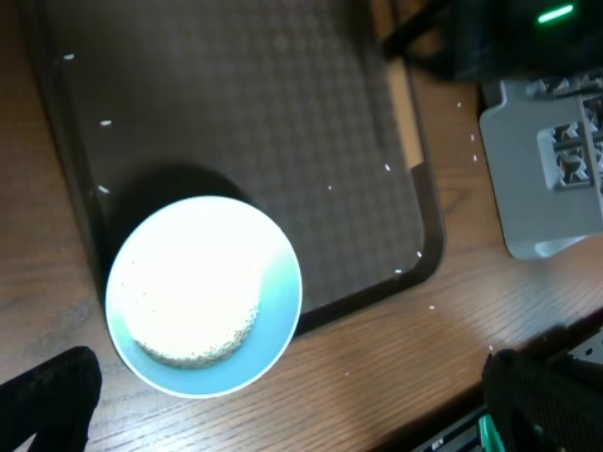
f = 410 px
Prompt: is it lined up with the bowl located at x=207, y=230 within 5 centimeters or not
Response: No.

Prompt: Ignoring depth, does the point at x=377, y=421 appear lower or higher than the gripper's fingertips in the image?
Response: Lower.

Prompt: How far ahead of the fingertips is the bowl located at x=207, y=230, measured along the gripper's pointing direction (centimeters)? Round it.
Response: 17 centimeters.

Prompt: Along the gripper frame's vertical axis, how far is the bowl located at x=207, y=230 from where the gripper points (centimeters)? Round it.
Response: Down: 5 centimeters.

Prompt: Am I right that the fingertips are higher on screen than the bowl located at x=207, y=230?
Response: No.

